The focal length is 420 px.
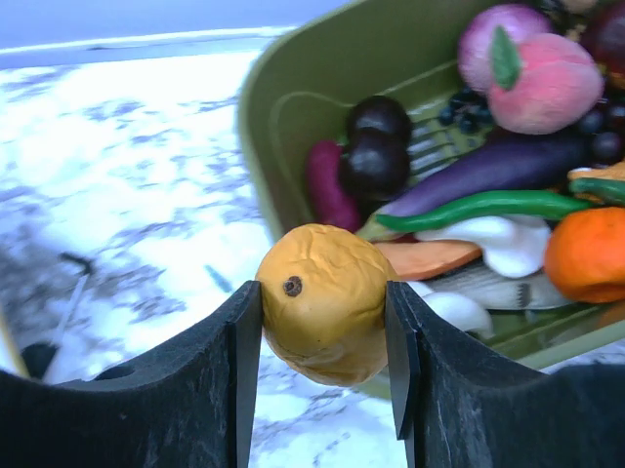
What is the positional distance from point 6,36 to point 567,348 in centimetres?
80.5

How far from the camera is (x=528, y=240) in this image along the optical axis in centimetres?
31.5

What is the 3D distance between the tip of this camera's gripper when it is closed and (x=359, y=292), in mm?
15

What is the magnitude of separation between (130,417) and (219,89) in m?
0.532

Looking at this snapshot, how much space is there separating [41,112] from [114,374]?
65.8 cm

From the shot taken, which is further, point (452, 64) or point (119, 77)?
point (119, 77)

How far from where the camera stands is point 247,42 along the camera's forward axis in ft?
1.810

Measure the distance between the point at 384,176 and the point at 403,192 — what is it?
3.0 centimetres

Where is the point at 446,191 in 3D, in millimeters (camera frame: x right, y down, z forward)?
(108, -34, 332)

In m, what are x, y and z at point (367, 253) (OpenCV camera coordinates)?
(0.020, 0.007, 0.151)

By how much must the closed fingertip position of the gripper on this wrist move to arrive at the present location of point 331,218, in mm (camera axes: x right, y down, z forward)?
(12, -33, 235)

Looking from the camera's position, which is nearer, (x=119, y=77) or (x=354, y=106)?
(x=354, y=106)

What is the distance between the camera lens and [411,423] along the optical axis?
10.2 cm

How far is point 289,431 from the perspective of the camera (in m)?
0.399

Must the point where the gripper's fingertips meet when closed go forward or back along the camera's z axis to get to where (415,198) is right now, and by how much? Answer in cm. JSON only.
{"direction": "forward", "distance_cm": 19.1}

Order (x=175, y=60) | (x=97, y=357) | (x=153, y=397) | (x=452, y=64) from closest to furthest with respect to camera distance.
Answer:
(x=153, y=397), (x=452, y=64), (x=97, y=357), (x=175, y=60)

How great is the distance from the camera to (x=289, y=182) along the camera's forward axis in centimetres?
37.2

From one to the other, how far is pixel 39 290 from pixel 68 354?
0.303 feet

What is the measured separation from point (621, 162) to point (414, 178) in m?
0.175

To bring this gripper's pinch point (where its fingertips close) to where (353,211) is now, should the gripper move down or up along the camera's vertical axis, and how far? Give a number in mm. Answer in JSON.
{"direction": "up", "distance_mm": 40}

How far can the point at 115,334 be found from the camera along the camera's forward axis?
0.478 m

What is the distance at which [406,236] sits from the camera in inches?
14.19

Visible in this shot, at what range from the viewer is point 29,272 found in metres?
0.534

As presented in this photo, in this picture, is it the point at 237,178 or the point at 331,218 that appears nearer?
the point at 331,218

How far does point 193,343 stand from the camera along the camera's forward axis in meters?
0.092

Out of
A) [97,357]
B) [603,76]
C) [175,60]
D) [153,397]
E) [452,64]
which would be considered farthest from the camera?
[175,60]

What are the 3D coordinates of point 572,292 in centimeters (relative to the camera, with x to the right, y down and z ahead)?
(17.9, 4.0, 27.5)
